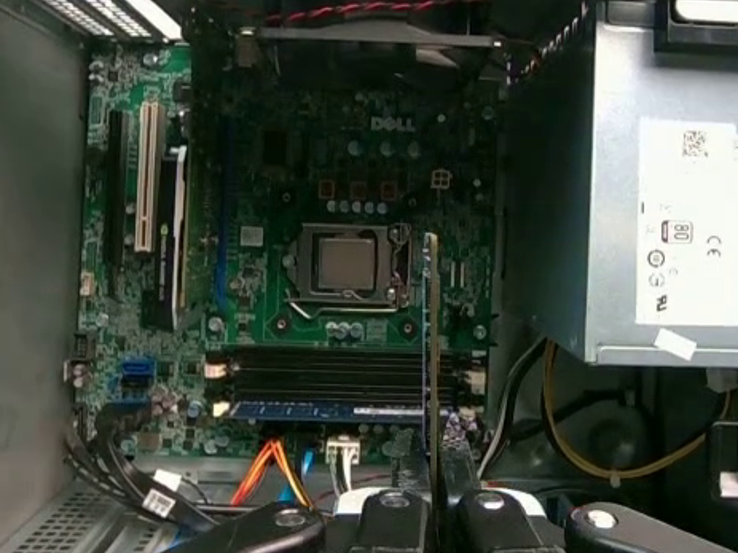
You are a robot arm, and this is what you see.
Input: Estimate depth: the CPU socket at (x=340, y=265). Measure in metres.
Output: 0.370 metres
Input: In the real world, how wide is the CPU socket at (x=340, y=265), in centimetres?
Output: 4.7 centimetres
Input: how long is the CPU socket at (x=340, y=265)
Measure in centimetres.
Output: 7.2 centimetres
